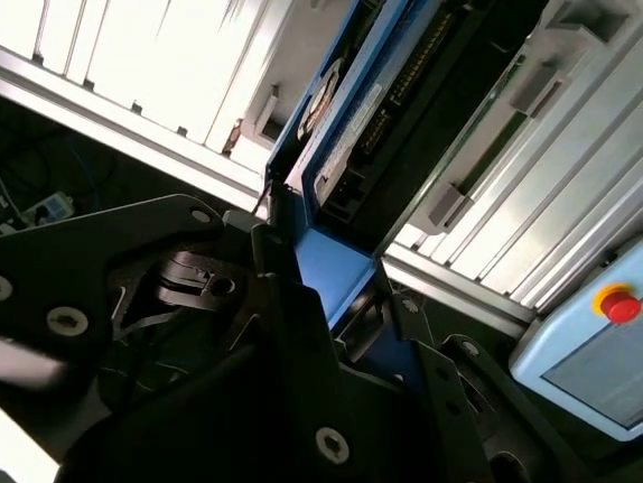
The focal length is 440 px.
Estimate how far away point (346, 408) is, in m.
0.072
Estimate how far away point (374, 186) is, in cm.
12.2
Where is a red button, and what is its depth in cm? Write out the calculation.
Location: (622, 307)
Edge pixels: (612, 322), (628, 293)
Apparent span = √((628 − 612)² + (322 − 293)²) = 33 px
True span ≈ 2.9 cm
Depth = focal length × true span ÷ apparent span = 440 × 2.9 ÷ 33 = 38.7 cm
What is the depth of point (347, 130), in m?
0.132
